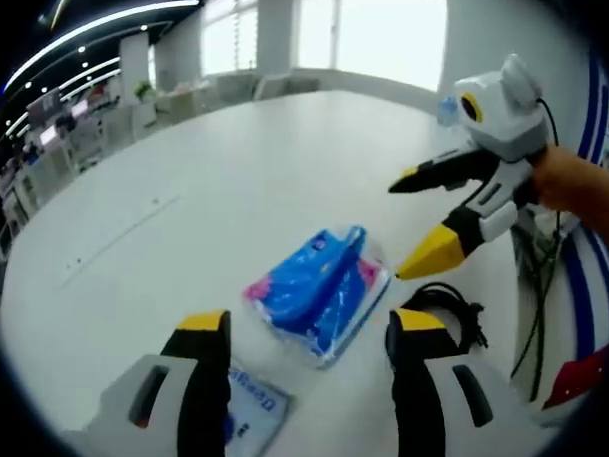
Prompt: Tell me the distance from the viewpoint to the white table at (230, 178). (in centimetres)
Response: 37.5 centimetres.

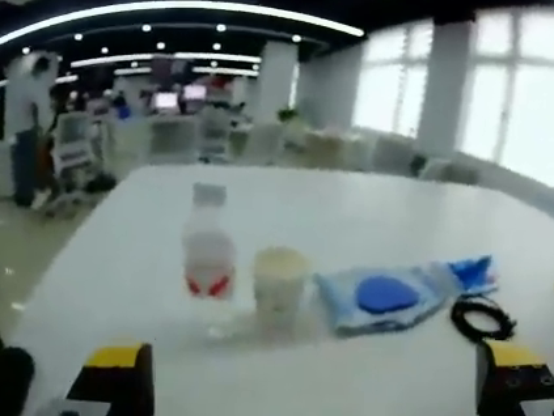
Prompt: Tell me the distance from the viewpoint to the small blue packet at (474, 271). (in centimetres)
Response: 42.5 centimetres.

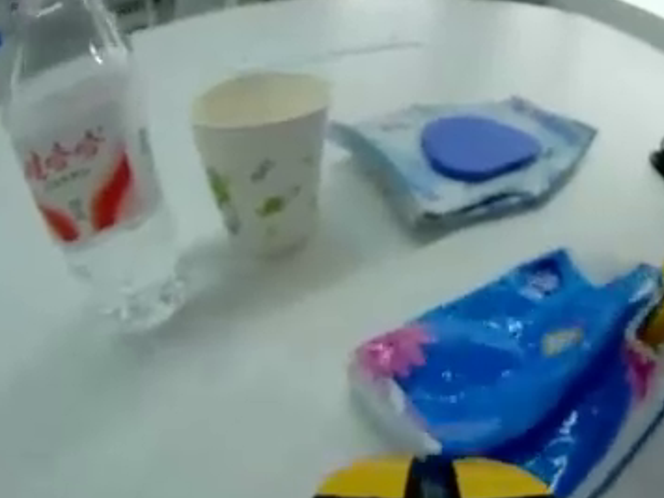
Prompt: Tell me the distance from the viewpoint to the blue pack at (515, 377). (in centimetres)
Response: 13.1 centimetres.

